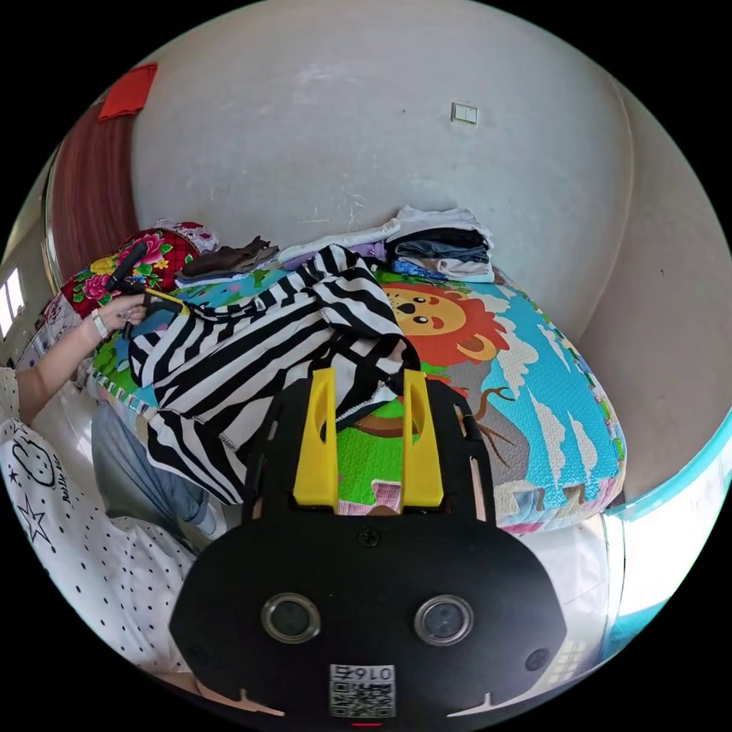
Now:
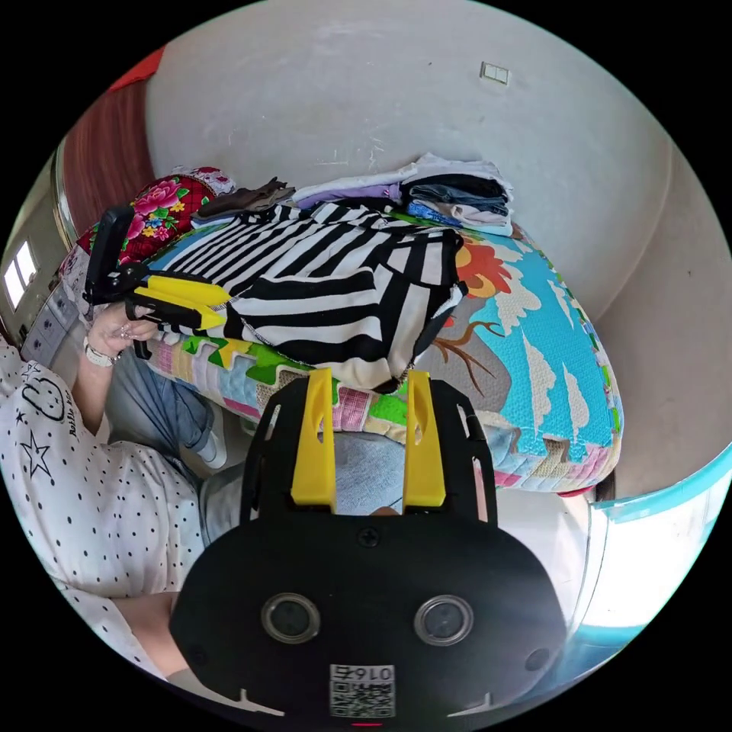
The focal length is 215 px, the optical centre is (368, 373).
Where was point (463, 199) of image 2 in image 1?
[447, 253]
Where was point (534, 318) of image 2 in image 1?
[535, 372]
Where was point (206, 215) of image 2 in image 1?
[190, 274]
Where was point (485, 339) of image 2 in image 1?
[499, 407]
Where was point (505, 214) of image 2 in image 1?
[486, 262]
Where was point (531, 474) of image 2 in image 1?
[553, 518]
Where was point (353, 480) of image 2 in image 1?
hidden
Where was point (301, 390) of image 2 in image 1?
on the gripper
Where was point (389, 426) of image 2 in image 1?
hidden
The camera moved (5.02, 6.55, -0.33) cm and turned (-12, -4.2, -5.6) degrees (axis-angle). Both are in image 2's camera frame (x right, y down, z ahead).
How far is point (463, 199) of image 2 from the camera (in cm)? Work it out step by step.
Same point in image 1: (447, 253)
Lens distortion: too large to triangulate
Estimated depth ≈ 53.8 cm
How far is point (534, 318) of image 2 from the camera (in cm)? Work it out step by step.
Same point in image 1: (535, 372)
Lens distortion: too large to triangulate
Estimated depth ≈ 33.8 cm
